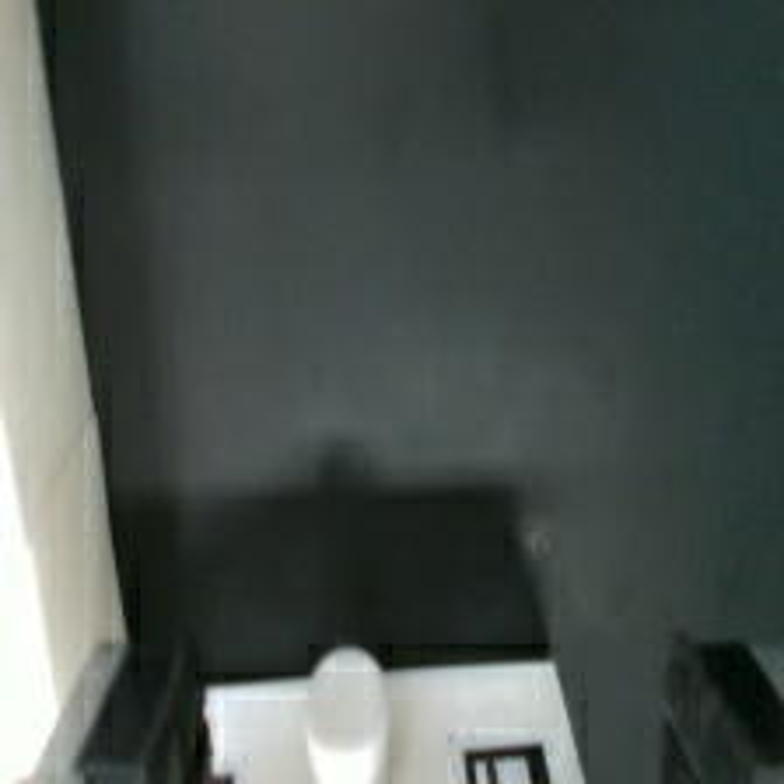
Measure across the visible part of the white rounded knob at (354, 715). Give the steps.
True size ~ 1.8 cm
Opposite edges: (306, 715), (386, 715)
Size in pixels = 386 - 306 = 80 px
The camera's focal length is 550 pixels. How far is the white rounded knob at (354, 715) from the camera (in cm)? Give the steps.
Depth = focal length * true size / size in pixels = 550 * 1.8 / 80 = 12.4 cm
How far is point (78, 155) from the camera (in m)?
0.11
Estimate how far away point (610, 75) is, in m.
0.12
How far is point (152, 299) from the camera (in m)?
0.12
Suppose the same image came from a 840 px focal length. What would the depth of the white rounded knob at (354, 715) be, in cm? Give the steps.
Depth = focal length * true size / size in pixels = 840 * 1.8 / 80 = 18.9 cm
